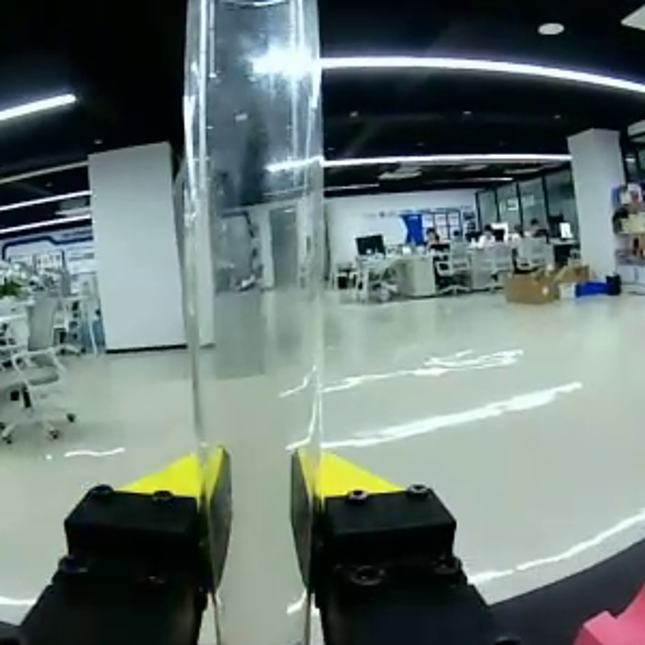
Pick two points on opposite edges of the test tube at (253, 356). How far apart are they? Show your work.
Real size ≈ 2.4 cm
Edges: (191, 356), (320, 356)
Size in the image = 320 - 191 = 129 px
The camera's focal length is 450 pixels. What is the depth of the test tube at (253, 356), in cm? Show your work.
Depth = focal length × real size / size in the image = 450 × 2.4 / 129 = 8.4 cm
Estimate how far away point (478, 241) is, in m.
5.690
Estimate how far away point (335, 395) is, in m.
2.987
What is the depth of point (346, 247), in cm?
577.3
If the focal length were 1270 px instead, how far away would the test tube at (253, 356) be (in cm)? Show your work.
Depth = focal length × real size / size in the image = 1270 × 2.4 / 129 = 23.6 cm
